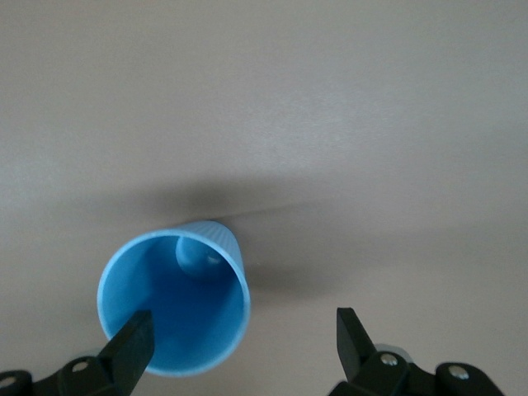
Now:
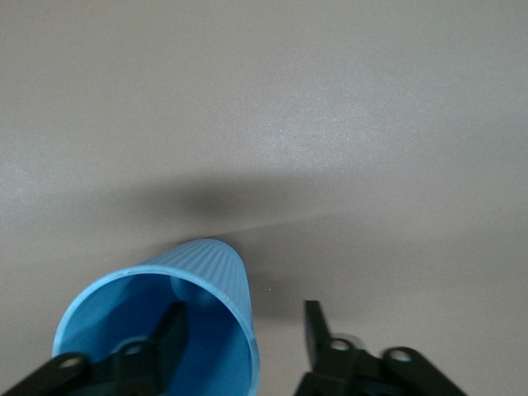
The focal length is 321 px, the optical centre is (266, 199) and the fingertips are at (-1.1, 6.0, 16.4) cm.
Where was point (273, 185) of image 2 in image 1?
[264, 177]
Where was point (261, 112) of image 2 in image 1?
[254, 117]
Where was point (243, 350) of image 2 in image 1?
[237, 306]
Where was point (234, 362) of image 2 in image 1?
[230, 311]
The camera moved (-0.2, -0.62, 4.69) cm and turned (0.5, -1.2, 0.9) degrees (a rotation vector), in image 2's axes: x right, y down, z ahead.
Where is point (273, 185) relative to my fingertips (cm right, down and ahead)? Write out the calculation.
In image 1: (264, 177)
Lens distortion: small
Corrected for the turn = (264, 177) rotated by (-0.5, 1.2, -0.9) degrees = (270, 180)
Parallax in y = 180 - 185 = -5 px, too small to triangulate
Depth by eye ≈ 22.6 cm
Right of the camera = (x - centre x) × depth / focal length = (273 - 266) × 22.6 / 321 = 0.5 cm
Down from the camera = (y - centre y) × depth / focal length = (185 - 199) × 22.6 / 321 = -1.0 cm
Offset = (right, down, depth) - fingertips = (0.5, -1.0, 22.6) - (-1.1, 6.0, 16.4) = (1.6, -7.0, 6.2) cm
Between the fingers? no
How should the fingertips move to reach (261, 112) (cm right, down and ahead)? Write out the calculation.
In image 1: (254, 117)
Lens distortion: small
Corrected for the turn = (254, 117) rotated by (-0.5, 1.2, -0.9) degrees = (259, 120)
Parallax in y = 120 - 112 = 8 px, too small to triangulate
Depth by eye ≈ 22.1 cm
Right of the camera = (x - centre x) × depth / focal length = (261 - 266) × 22.1 / 321 = -0.3 cm
Down from the camera = (y - centre y) × depth / focal length = (112 - 199) × 22.1 / 321 = -6.0 cm
Offset = (right, down, depth) - fingertips = (-0.3, -6.0, 22.1) - (-1.1, 6.0, 16.4) = (0.8, -12.0, 5.7) cm
Between the fingers? no
